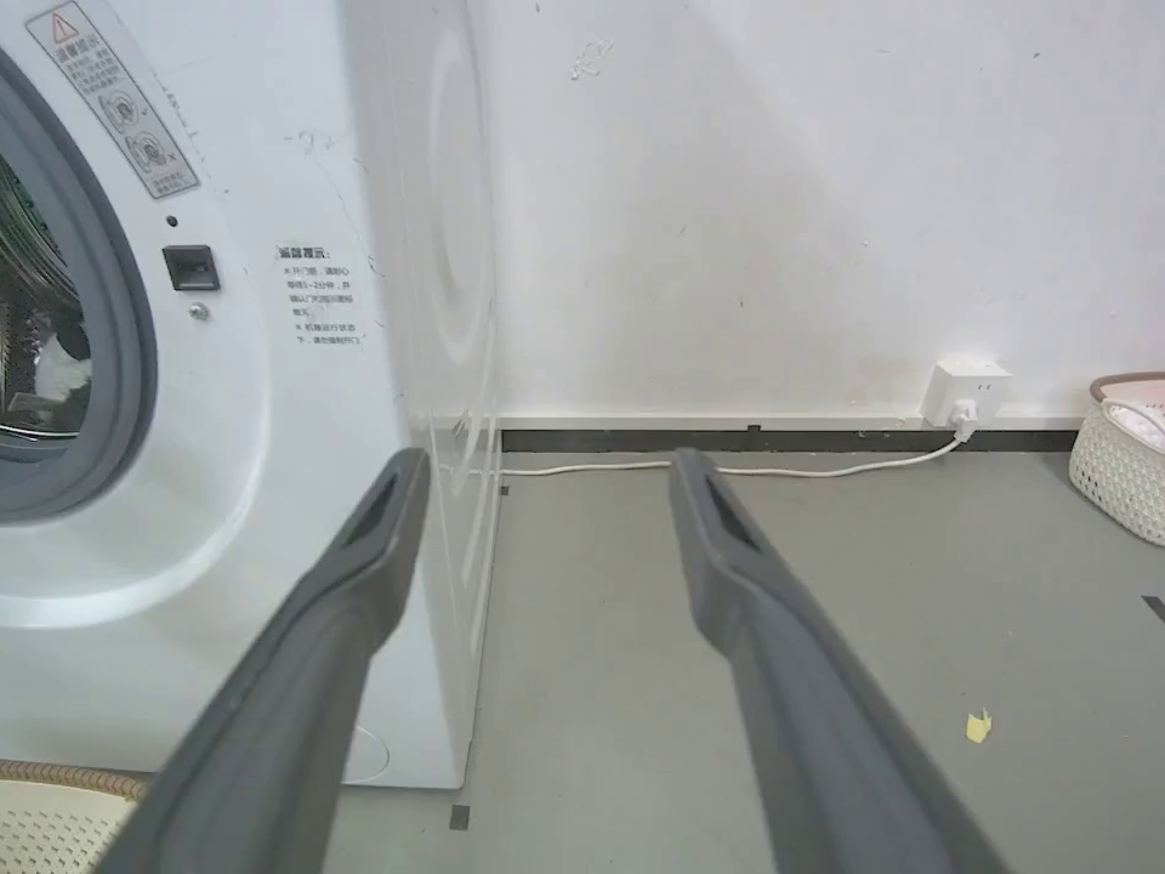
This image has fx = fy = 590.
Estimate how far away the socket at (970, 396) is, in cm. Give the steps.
True size ≈ 10.9 cm
Edges: (929, 382), (998, 406)
Size in the image = √((998 - 929)² + (406 - 382)²) = 73 px
Depth = focal length × true size / size in the image = 590 × 10.9 / 73 = 88.1 cm
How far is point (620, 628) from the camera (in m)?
0.693
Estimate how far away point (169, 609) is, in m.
0.394
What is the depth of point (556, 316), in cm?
85.6
